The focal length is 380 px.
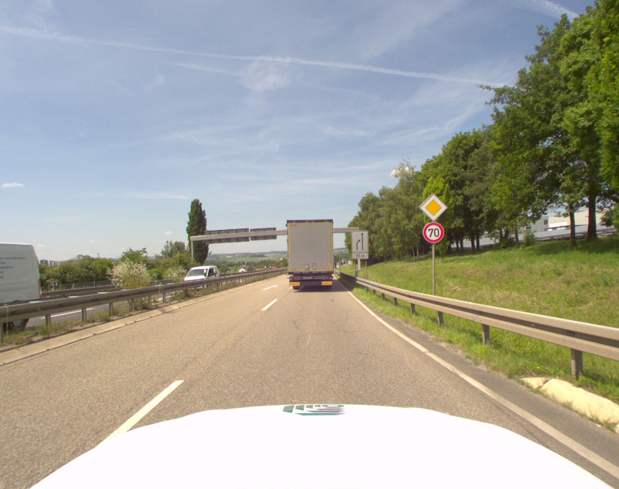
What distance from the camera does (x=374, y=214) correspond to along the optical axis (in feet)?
184

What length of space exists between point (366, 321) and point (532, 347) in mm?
4622

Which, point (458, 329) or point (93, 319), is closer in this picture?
point (458, 329)

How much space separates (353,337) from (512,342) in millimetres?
2915

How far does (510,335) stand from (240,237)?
51.6m

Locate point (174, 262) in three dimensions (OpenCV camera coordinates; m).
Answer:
(-18.91, 2.48, 52.46)

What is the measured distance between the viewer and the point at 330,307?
1304cm

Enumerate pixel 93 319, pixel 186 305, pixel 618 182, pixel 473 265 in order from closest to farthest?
pixel 618 182 < pixel 93 319 < pixel 186 305 < pixel 473 265

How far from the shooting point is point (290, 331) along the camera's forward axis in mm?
8516

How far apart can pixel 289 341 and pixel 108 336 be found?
4295 mm

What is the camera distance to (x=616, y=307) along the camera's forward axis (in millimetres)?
8136

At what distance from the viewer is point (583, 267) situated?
1231 centimetres

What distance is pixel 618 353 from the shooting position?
3.47m

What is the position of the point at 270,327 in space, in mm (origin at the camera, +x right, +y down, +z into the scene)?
(-955, 2025, 9144)

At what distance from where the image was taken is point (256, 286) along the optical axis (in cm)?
2881

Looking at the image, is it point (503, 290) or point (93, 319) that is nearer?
point (93, 319)

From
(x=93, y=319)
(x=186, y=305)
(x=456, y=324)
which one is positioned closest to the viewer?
(x=456, y=324)

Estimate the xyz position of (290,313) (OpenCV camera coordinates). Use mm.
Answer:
(-603, 2143, 11645)

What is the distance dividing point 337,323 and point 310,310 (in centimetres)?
288

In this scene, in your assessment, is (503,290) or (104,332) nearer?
(104,332)

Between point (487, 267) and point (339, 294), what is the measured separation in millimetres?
7341

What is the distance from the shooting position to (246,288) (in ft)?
85.5

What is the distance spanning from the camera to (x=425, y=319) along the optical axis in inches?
352
